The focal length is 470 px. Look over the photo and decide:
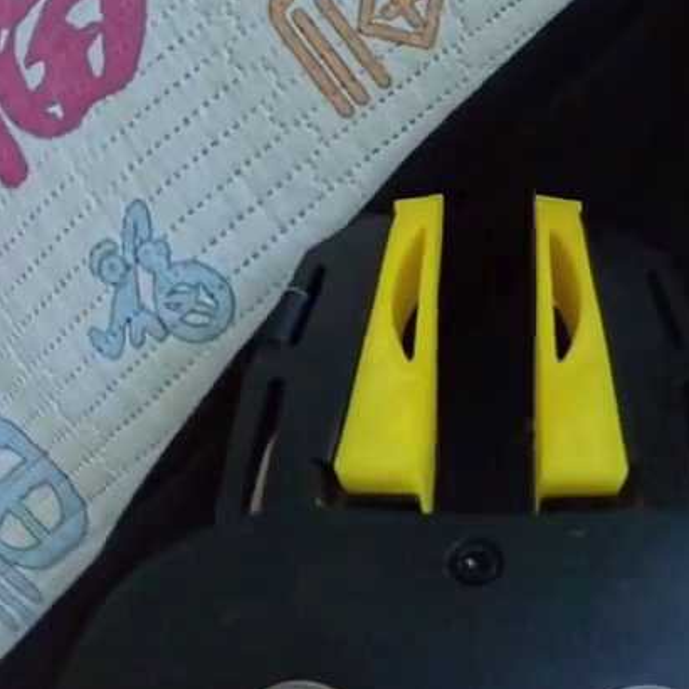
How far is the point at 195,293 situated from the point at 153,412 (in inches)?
1.96

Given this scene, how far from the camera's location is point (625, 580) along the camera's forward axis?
0.162 feet

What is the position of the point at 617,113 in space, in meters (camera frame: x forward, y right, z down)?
(0.157, 0.112, -0.093)

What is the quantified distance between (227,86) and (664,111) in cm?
18.6

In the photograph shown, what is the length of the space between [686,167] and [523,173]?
8.6 cm

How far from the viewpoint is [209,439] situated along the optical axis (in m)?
0.18

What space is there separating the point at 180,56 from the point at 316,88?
5.2 cm

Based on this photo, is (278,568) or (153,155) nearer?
(278,568)

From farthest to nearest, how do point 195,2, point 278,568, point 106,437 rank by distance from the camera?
point 106,437 → point 195,2 → point 278,568

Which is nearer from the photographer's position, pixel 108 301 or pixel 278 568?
pixel 278 568

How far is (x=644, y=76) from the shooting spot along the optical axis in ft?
0.50

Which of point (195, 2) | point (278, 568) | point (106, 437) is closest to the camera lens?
point (278, 568)

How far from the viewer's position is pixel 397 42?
5.71 inches

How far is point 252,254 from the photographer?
0.17 meters

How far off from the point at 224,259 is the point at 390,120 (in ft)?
0.25

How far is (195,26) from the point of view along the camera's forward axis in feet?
0.47

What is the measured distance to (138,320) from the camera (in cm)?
17.2

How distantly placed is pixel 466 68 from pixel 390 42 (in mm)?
30

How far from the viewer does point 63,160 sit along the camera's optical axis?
0.16 meters

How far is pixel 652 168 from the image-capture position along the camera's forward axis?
163 mm

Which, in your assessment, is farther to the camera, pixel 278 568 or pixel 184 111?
pixel 184 111

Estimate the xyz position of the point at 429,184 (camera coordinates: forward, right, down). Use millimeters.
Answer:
(155, 28, -55)

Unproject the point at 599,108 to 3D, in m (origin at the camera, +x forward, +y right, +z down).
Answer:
(0.156, 0.103, -0.094)
